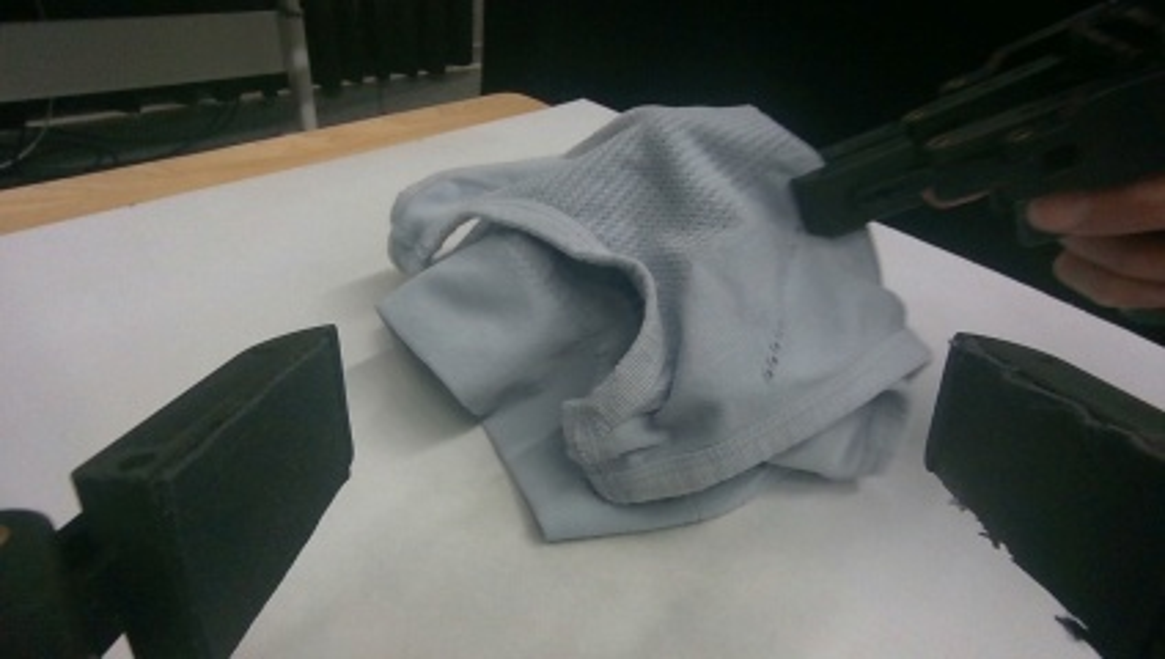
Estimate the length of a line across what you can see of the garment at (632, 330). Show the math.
Real size ≈ 16.6 cm
Edge pixels: (452, 390), (872, 252)
Size in the image = √((872 − 452)² + (390 − 252)²) = 442 px
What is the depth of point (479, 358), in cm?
22.4
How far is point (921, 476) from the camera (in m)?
0.263
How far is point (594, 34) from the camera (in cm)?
115.1
